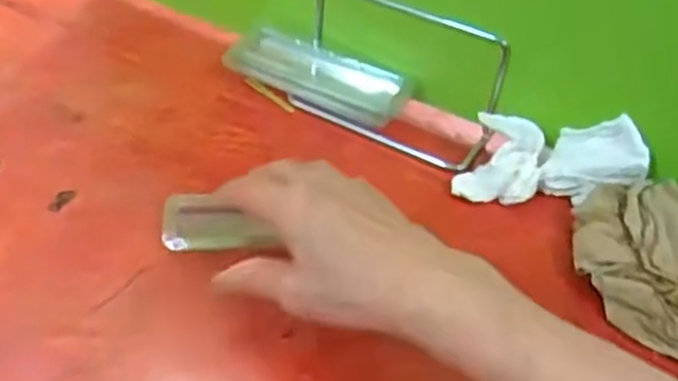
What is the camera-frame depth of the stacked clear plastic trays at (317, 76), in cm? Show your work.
Opposite edges: (238, 41), (401, 108)
Physical size parallel to the image plane: about 13.6 cm
Size in the image = sqrt((401 - 238)^2 + (108 - 41)^2) = 176 px
Focal length: about 770 px
Depth = focal length * physical size / size in the image = 770 * 13.6 / 176 = 59.5 cm
